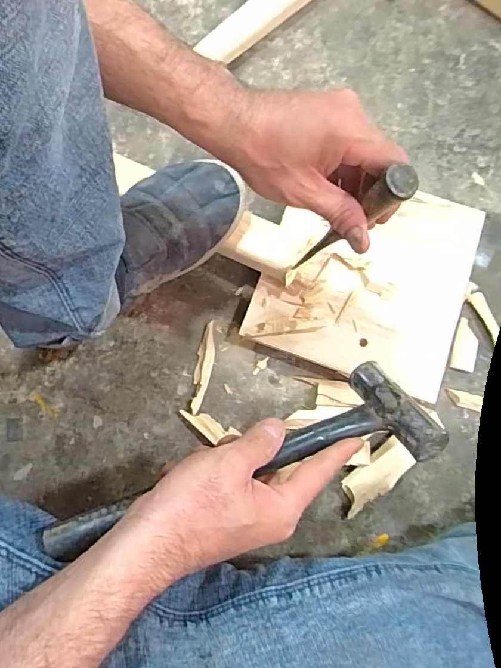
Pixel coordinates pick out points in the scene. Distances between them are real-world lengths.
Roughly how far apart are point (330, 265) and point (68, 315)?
0.942 feet

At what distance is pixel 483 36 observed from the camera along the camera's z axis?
636 millimetres

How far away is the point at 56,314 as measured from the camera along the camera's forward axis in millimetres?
376

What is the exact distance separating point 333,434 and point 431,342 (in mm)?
234

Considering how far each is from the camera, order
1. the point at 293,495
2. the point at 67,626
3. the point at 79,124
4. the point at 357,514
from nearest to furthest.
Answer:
the point at 67,626 < the point at 79,124 < the point at 293,495 < the point at 357,514

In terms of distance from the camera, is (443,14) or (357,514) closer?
(357,514)

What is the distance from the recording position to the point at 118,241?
359mm

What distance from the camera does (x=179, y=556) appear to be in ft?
0.84

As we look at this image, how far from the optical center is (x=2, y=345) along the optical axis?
1.745ft

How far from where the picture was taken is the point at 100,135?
0.925 ft

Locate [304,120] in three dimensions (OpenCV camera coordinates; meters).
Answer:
(0.034, -0.134, 0.291)

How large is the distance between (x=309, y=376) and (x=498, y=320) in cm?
24.0

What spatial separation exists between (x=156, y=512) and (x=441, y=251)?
435 millimetres

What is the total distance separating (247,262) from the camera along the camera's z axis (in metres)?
0.52

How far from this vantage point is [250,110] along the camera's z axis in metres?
0.30

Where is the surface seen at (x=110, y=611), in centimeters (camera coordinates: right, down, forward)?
(-7.2, 14.3, 23.9)

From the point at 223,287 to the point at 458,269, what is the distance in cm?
27.6

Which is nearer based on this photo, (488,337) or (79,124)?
(79,124)

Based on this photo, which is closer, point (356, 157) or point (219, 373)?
point (356, 157)

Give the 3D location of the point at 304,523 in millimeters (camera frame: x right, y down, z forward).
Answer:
(58, 204, 498)

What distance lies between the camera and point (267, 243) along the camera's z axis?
1.656 feet

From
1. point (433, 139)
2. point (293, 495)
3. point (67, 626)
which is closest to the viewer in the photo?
point (67, 626)

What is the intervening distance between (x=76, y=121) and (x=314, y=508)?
0.42 metres
